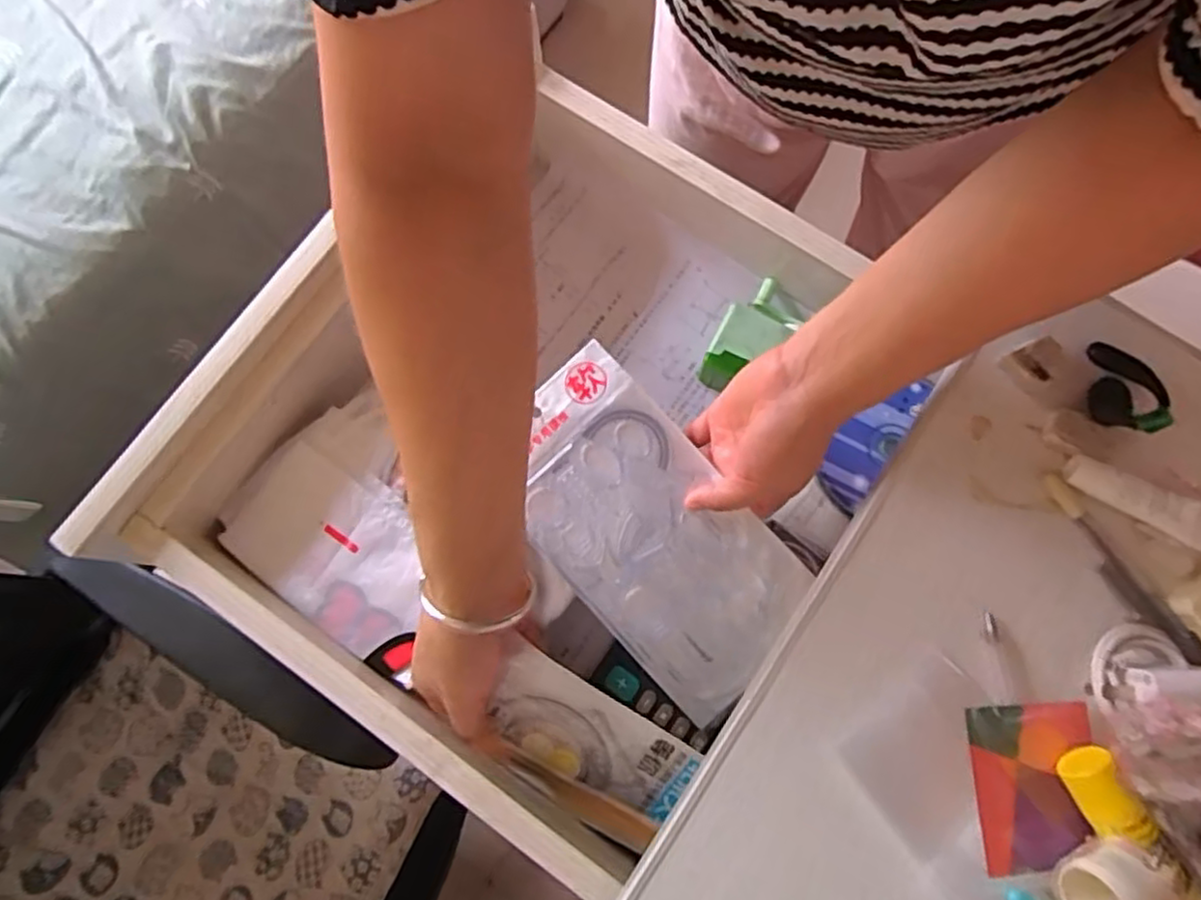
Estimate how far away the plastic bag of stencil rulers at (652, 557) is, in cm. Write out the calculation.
Endpoints: (536, 396), (769, 653)
True size: about 22.4 cm
Size in the image = sqrt((769 - 536)^2 + (653 - 396)^2) = 347 px
Focal length: about 700 px
Depth = focal length * true size / size in the image = 700 * 22.4 / 347 = 45.2 cm
